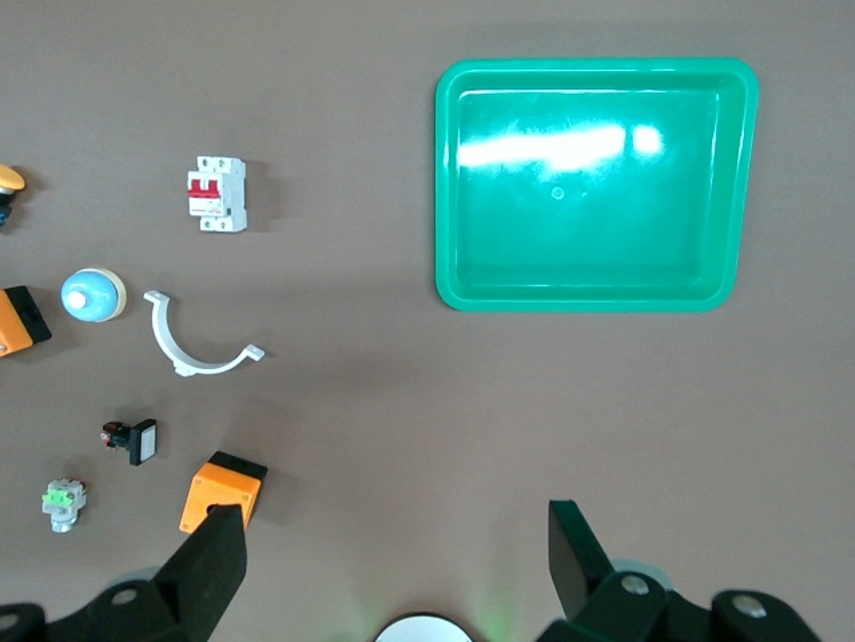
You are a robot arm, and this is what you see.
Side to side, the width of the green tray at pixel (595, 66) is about 333 millimetres.
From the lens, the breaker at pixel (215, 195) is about 525 millimetres away.
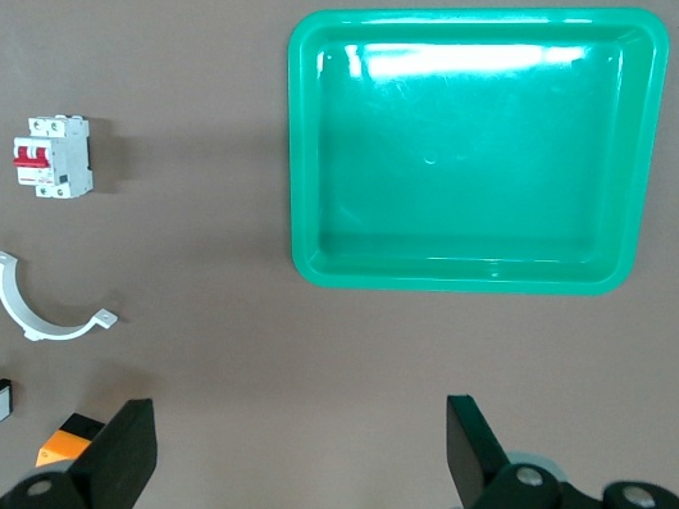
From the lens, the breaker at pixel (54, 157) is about 461 millimetres away.
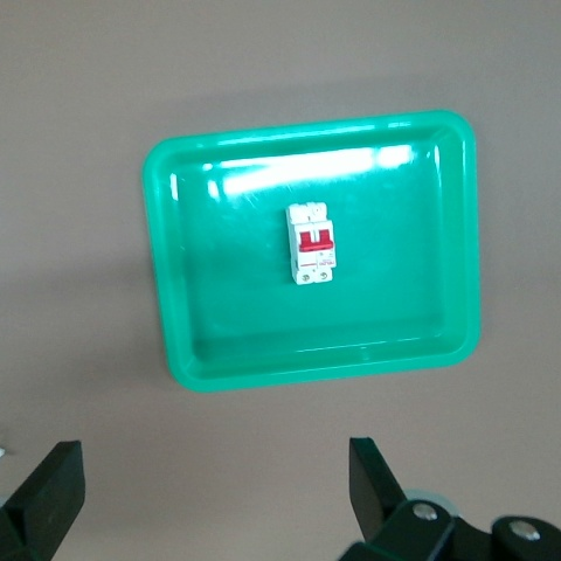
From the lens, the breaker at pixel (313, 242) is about 419 millimetres away.
